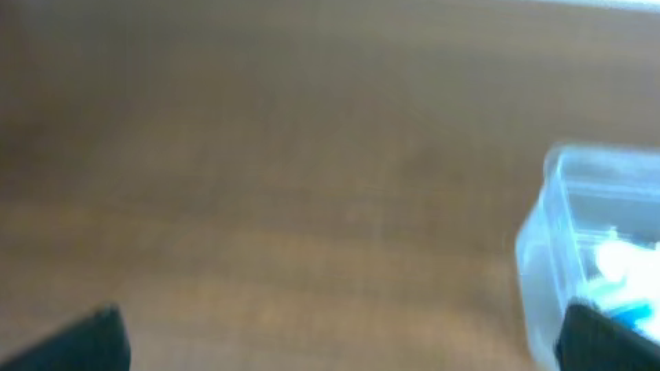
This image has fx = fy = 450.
**Depth estimate for pixel 278,122, please. Reply in plain English.**
Its depth is about 43 cm.

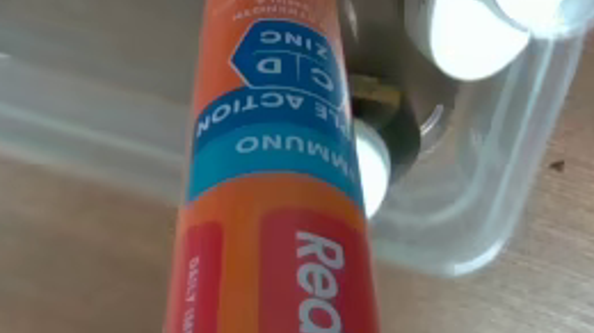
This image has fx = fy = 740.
**Depth estimate for pixel 49,240, please. Reply in plain English.**
Its depth is about 36 cm.

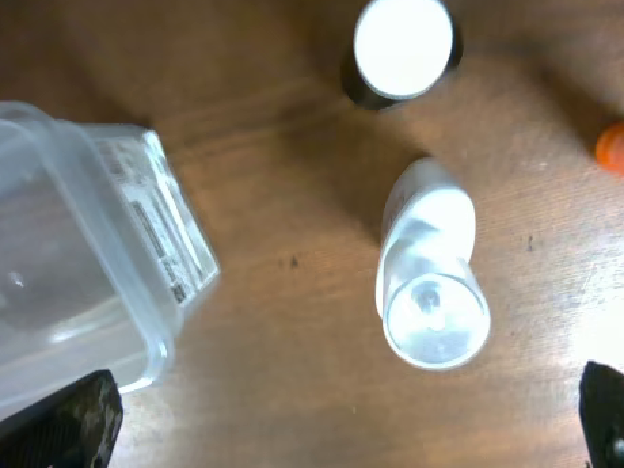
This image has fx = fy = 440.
**Depth estimate for pixel 3,266, please. Reply in plain English.**
Its depth is about 32 cm.

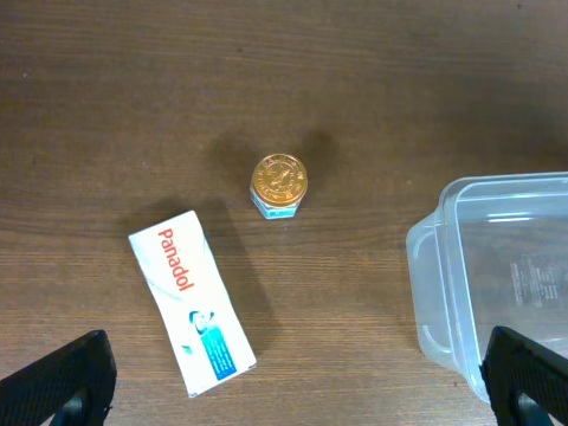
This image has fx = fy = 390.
**Depth estimate for pixel 32,120, please. Reply in plain English.**
Its depth is about 33 cm.

